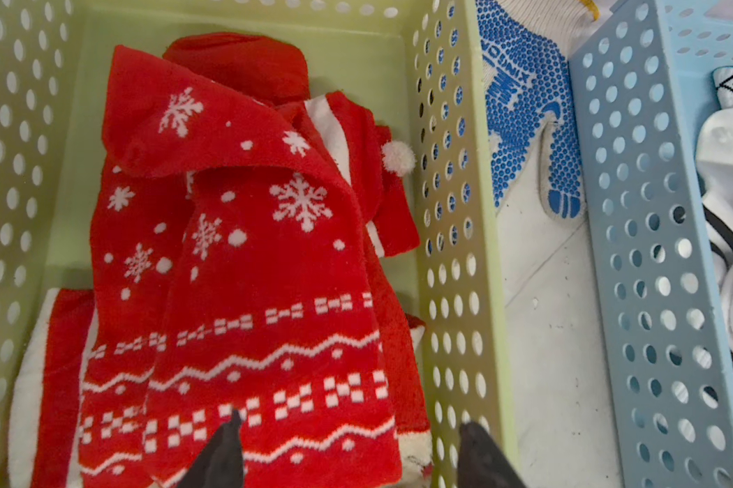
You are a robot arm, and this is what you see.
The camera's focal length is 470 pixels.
Distance between end-effector fingertips and the glove? Tell me briefly.
302mm away.
